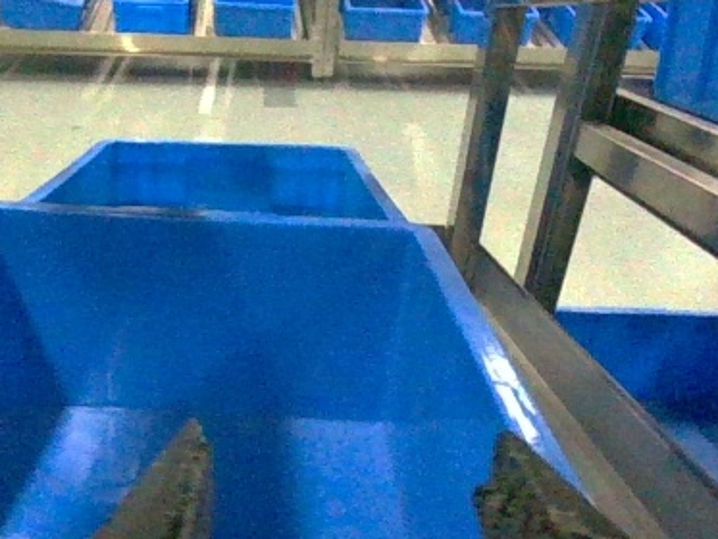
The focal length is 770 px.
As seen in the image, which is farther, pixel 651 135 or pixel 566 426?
pixel 651 135

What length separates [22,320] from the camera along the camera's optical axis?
1.895ft

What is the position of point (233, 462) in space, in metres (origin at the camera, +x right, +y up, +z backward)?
(-0.092, -0.143, -0.561)

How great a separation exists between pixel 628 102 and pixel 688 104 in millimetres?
111

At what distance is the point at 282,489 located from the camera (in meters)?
0.539

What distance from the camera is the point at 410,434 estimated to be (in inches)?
20.80

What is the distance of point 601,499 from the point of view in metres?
0.608

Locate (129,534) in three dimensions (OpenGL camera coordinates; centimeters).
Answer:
(-2.3, -2.7, -7.5)

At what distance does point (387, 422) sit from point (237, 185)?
473 millimetres

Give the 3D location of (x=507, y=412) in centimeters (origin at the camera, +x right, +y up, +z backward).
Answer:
(6.4, -6.2, -34.1)

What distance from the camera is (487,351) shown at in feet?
1.297

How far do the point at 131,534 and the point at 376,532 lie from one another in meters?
0.458

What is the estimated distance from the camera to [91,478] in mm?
526

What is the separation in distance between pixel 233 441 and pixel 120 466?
8.8 cm

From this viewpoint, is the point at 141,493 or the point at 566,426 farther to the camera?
the point at 566,426

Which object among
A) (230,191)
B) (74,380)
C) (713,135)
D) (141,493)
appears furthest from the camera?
(230,191)

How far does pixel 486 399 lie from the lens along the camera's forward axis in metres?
0.363

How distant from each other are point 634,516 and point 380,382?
8.22 inches

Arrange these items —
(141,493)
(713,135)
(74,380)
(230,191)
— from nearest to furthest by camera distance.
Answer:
(141,493) → (74,380) → (713,135) → (230,191)

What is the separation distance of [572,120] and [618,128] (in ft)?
0.170

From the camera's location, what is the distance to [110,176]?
0.916m

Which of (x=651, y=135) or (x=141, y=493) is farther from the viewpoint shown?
(x=651, y=135)

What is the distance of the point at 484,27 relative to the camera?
3.068 ft
